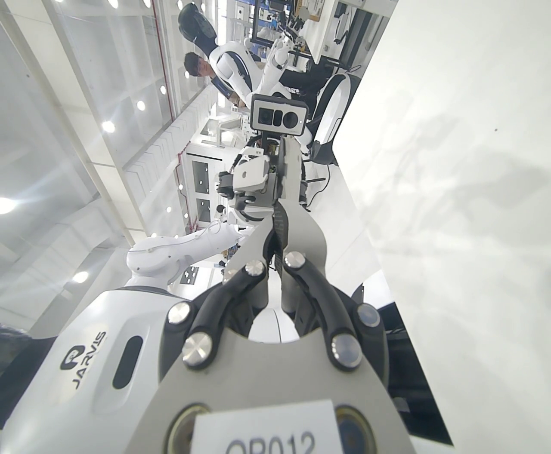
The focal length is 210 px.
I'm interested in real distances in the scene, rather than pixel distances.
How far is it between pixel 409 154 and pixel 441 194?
0.081 meters

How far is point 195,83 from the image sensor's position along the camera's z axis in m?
5.287

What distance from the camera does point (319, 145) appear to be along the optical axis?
5.507 ft

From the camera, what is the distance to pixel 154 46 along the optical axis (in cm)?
398.0

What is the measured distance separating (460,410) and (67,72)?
435.6 cm

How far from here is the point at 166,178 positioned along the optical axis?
503.0 centimetres

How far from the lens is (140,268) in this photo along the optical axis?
47.2 centimetres

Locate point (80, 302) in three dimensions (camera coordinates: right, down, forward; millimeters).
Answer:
(-3658, 1586, 3468)

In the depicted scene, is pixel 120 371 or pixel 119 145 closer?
pixel 120 371

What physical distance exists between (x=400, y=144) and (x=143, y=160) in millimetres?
5126

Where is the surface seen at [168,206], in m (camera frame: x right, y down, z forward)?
(-3.080, -0.278, 5.317)

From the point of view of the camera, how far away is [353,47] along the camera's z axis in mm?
1835

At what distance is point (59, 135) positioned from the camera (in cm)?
289.8

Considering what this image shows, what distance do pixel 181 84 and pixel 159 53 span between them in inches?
32.59

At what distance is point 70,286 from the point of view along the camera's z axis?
135.25 inches

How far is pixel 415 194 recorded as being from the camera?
0.819ft

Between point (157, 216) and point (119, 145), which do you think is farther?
point (157, 216)

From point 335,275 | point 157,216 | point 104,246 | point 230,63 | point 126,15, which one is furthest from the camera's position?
point 157,216

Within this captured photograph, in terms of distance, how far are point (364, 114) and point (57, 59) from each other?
13.391 ft

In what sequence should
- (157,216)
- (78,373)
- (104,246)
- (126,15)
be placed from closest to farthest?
1. (78,373)
2. (126,15)
3. (104,246)
4. (157,216)

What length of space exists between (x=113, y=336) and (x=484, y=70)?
0.609m

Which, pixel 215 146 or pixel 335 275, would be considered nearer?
pixel 335 275

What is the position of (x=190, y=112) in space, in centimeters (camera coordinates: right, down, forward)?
(-228.8, -268.6, 497.8)
